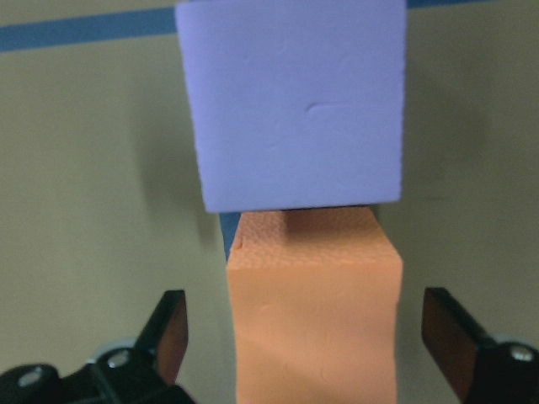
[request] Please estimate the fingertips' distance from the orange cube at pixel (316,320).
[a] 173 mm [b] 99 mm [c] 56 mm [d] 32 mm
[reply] d
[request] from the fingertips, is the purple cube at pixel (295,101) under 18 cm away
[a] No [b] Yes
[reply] b
